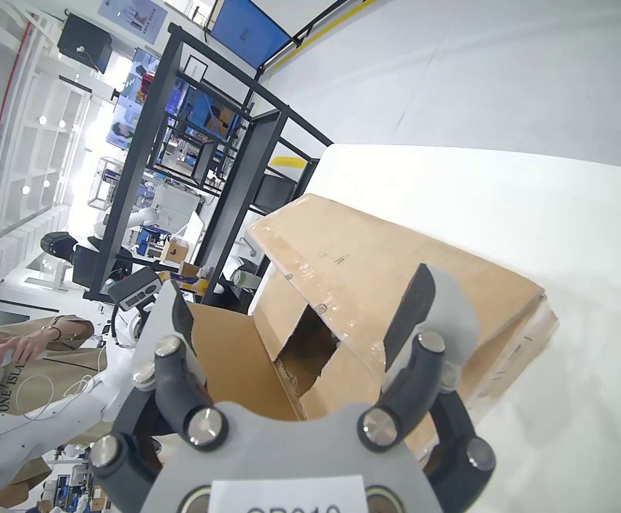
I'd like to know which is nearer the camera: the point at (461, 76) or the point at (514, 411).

The point at (514, 411).

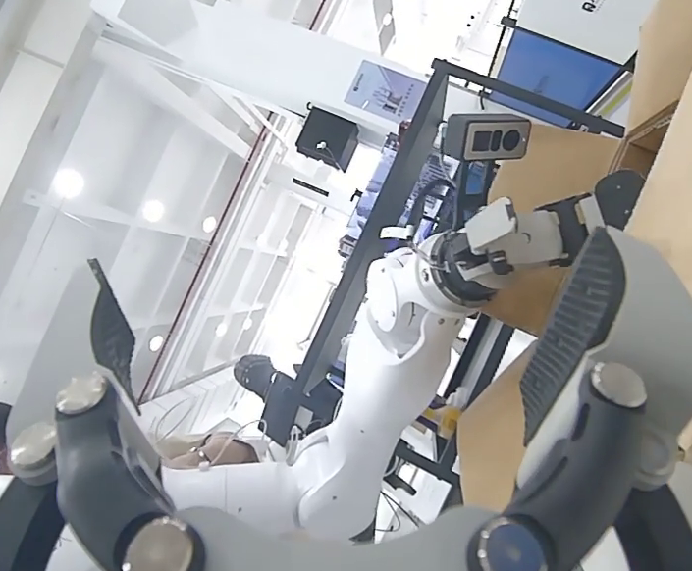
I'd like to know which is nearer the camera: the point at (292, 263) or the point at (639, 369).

The point at (639, 369).

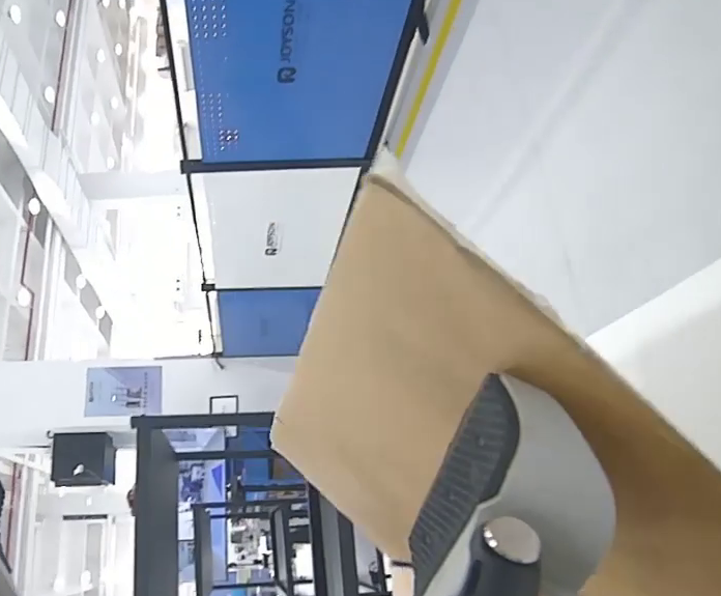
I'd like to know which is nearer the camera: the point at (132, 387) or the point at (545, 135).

The point at (545, 135).

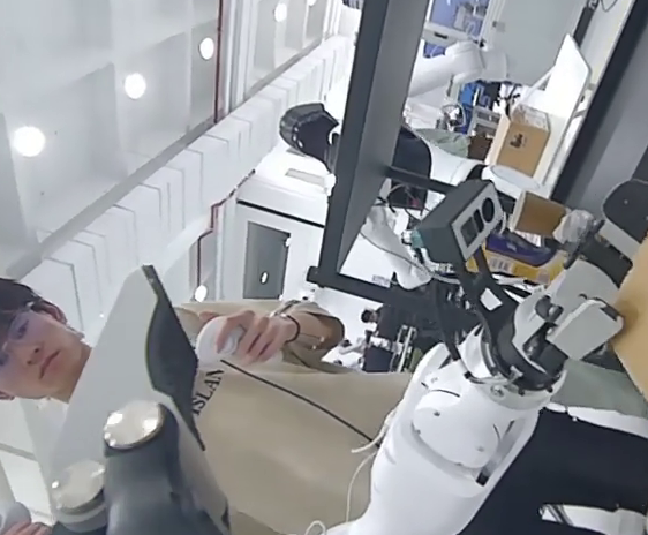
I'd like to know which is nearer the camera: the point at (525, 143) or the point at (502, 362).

The point at (502, 362).

